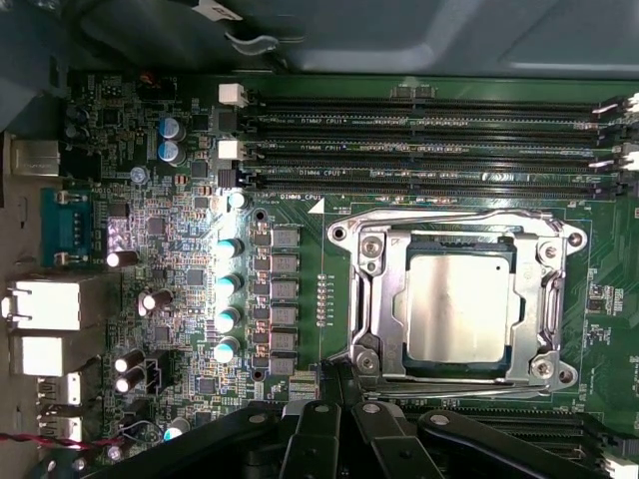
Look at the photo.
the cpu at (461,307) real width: 4.1 cm
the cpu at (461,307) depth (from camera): 15.4 cm
